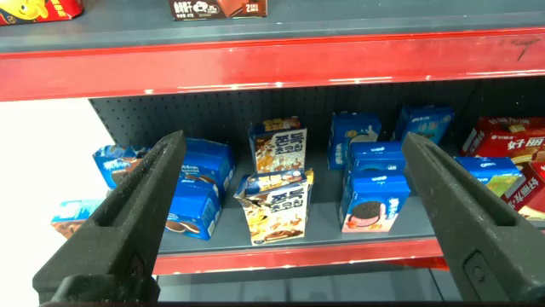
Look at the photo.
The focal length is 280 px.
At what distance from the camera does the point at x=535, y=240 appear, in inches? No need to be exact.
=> 3
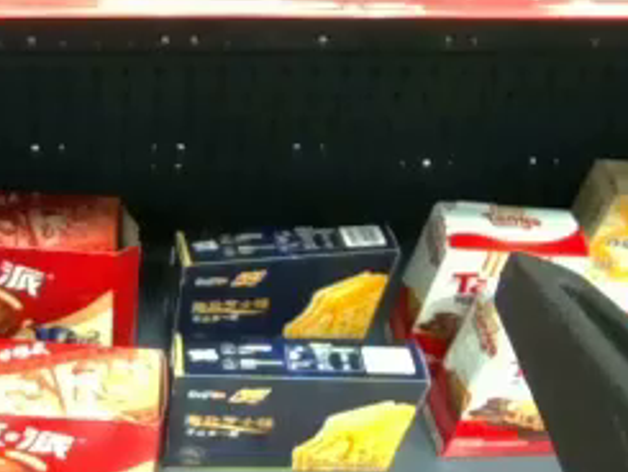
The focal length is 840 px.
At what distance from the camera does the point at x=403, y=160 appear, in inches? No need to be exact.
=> 28
